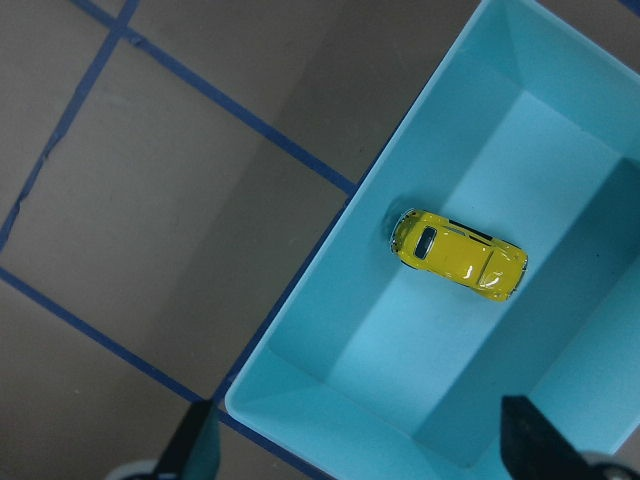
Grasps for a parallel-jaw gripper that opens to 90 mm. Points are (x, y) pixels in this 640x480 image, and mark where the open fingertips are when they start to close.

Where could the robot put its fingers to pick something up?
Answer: [[440, 286], [473, 214]]

